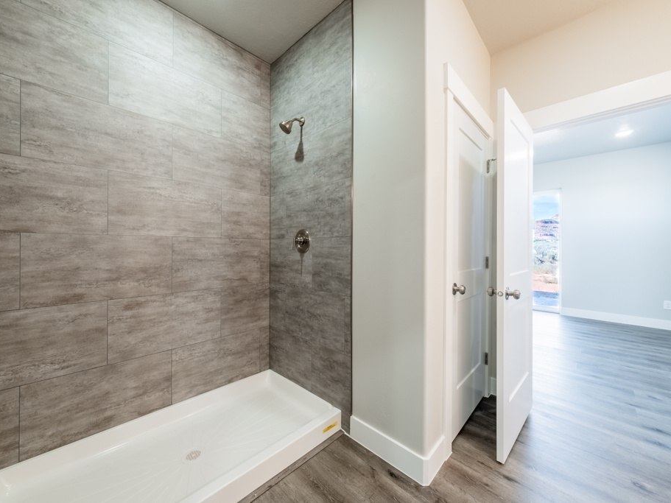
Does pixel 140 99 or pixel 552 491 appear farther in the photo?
pixel 140 99

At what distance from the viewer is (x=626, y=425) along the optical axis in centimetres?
179

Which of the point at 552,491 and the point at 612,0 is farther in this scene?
the point at 612,0

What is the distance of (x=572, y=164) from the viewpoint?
4661 millimetres

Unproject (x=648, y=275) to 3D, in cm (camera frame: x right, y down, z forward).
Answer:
(460, 36, 409)

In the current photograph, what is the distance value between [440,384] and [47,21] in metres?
2.67

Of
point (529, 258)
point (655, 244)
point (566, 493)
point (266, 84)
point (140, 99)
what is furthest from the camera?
point (655, 244)

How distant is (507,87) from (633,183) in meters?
3.76

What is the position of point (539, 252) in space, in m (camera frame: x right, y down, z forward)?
(4.17, 0.03, 5.68)

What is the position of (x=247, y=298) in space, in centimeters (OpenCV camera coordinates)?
(-67, 36, 213)

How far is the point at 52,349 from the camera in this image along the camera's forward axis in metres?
1.37

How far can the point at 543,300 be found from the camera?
18.3ft

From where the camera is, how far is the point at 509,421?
5.01 feet

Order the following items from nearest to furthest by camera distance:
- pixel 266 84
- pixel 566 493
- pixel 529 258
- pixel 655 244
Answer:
pixel 566 493 → pixel 529 258 → pixel 266 84 → pixel 655 244

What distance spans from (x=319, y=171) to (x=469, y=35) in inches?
51.5

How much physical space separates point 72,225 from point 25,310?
44cm

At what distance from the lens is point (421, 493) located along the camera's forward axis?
4.22 ft

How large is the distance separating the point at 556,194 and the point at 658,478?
473cm

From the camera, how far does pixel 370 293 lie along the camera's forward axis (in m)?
1.57

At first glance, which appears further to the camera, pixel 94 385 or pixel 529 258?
pixel 529 258

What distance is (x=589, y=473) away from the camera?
1.40m

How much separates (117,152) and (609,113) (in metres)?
2.93

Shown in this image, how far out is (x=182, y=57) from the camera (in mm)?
1790
